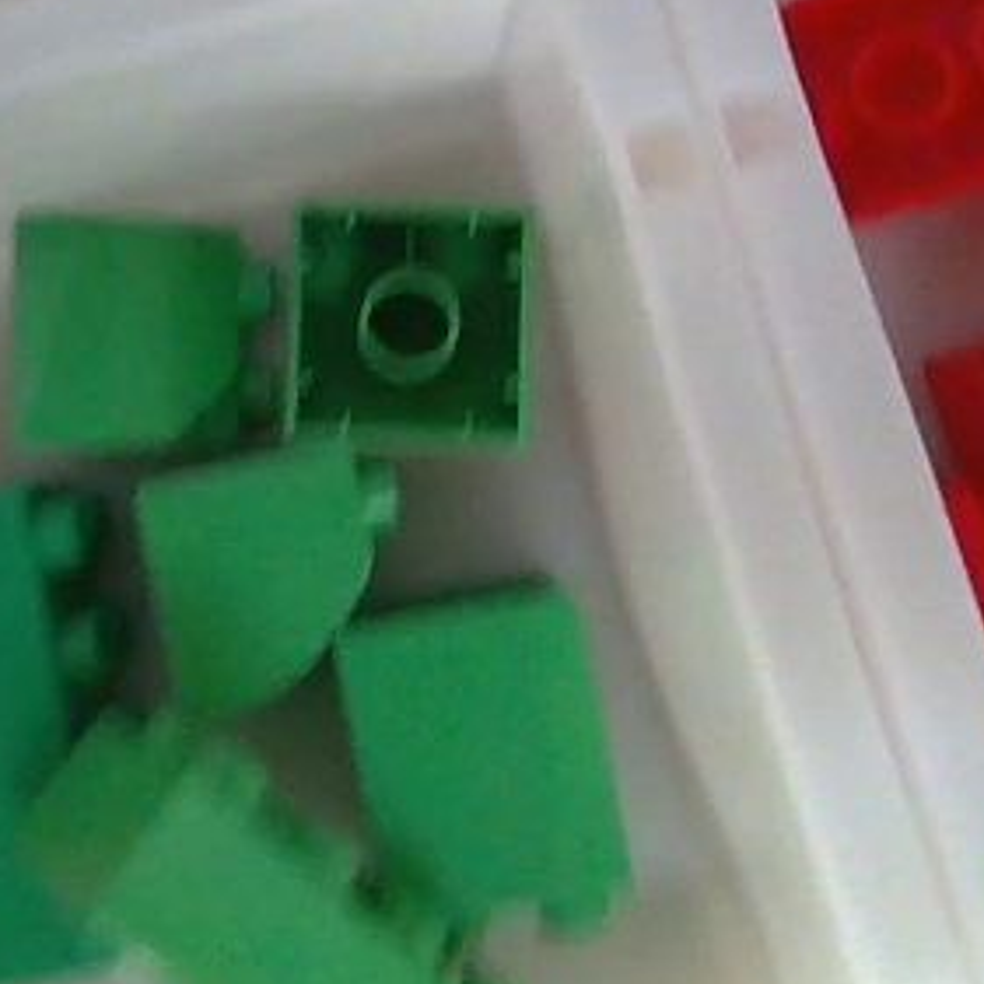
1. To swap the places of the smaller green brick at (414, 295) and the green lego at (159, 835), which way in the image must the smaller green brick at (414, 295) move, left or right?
left
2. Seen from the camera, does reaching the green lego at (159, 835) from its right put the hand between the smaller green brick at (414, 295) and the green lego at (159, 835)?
yes
